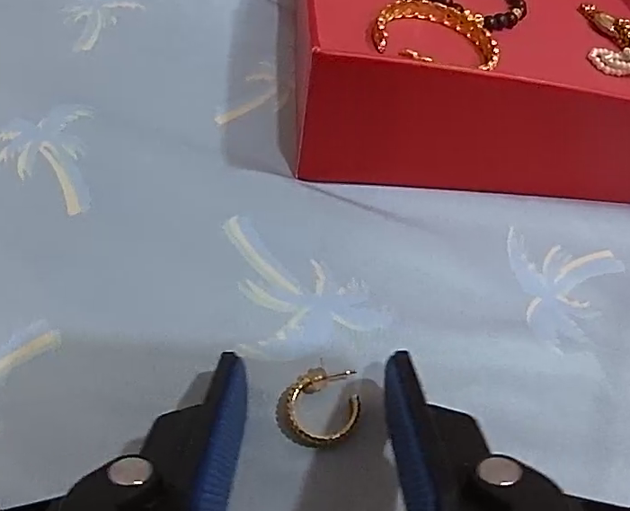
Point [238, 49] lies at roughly 0.216 m from the camera.
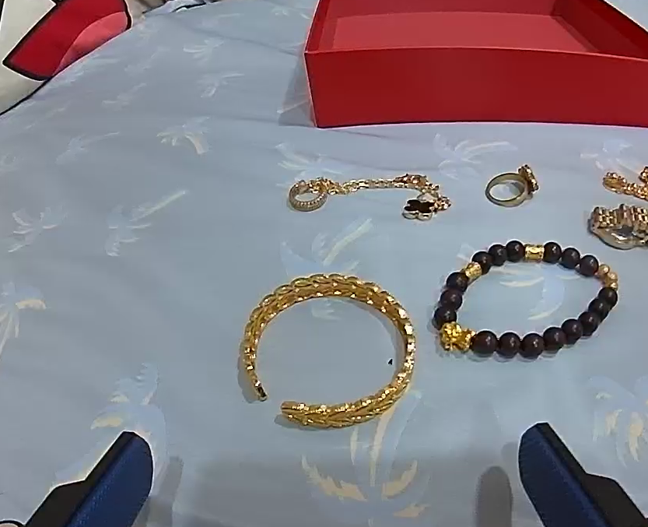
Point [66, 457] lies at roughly 0.138 m from the camera.
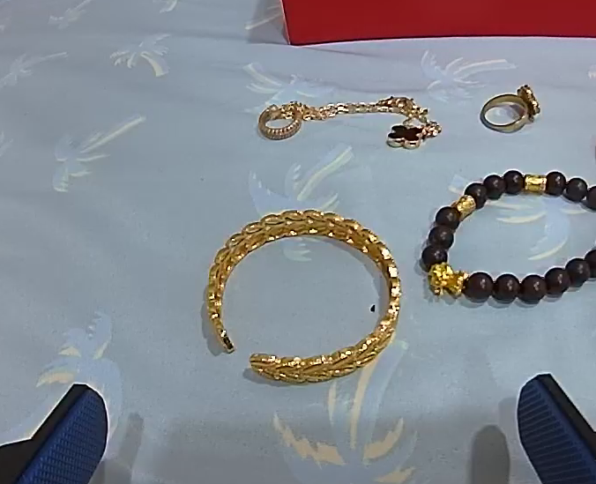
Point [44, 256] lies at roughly 0.190 m from the camera.
